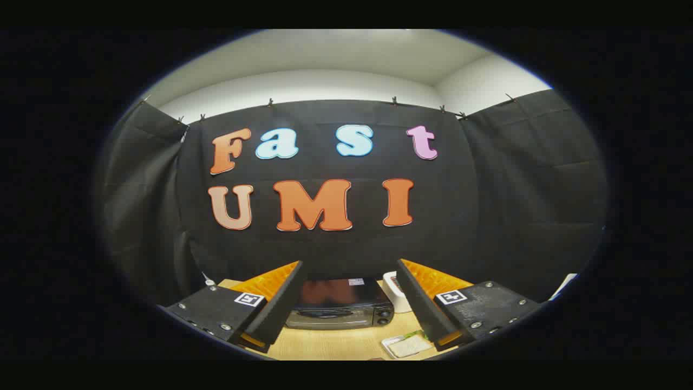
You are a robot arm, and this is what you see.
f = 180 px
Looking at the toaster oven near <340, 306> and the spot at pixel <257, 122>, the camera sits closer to the toaster oven near <340, 306>.
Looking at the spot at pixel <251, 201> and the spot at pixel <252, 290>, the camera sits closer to the spot at pixel <252, 290>.
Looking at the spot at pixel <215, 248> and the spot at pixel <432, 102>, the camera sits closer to the spot at pixel <215, 248>.
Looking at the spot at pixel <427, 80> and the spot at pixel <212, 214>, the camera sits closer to the spot at pixel <212, 214>.
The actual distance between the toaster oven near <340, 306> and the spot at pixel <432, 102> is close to 220.5 cm.
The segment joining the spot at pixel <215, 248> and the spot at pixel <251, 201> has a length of 41.2 cm.
